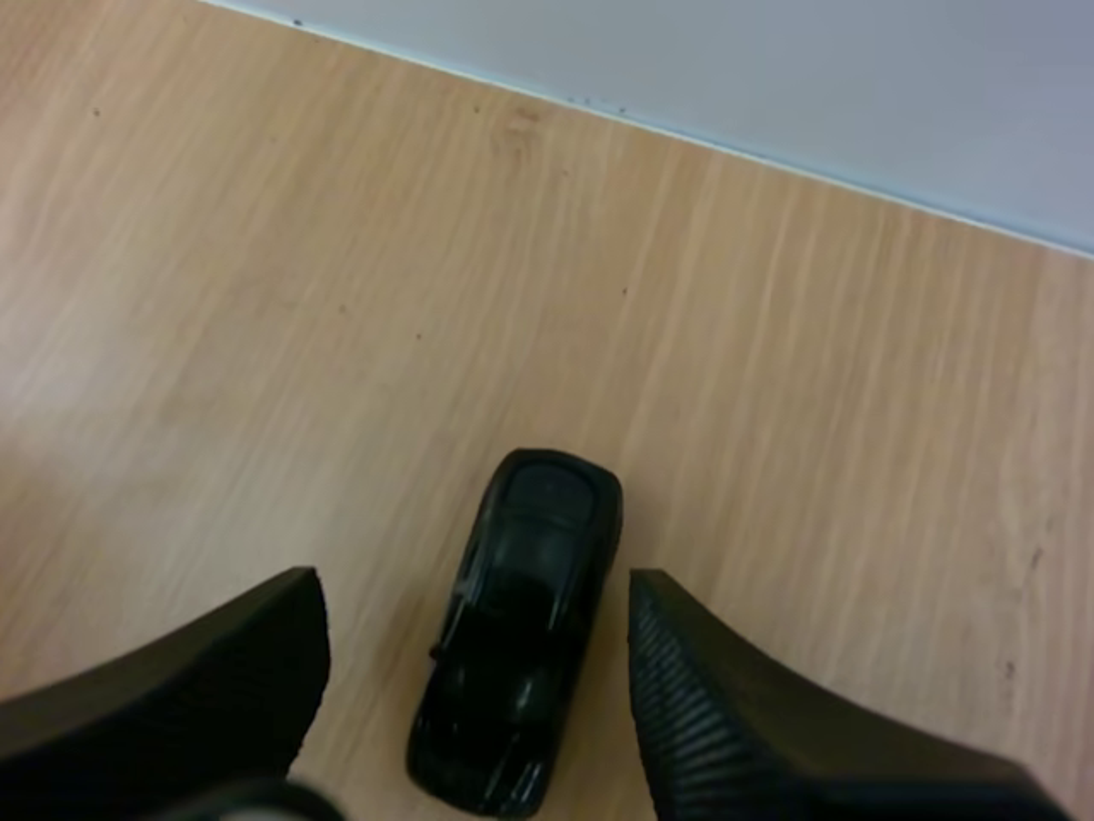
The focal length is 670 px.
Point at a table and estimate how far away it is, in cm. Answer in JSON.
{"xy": [241, 276], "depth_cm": 16.3}
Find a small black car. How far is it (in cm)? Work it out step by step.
Location: (517, 657)
Edges: (447, 613), (583, 652)
Apparent span = √((583 - 447)² + (652 - 613)²) = 141 px
Physical span ≈ 2.6 cm
Depth = focal length · physical span / apparent span = 670 · 2.6 / 141 = 12.4 cm
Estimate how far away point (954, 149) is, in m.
0.139
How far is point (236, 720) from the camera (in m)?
0.092
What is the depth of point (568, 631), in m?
0.119
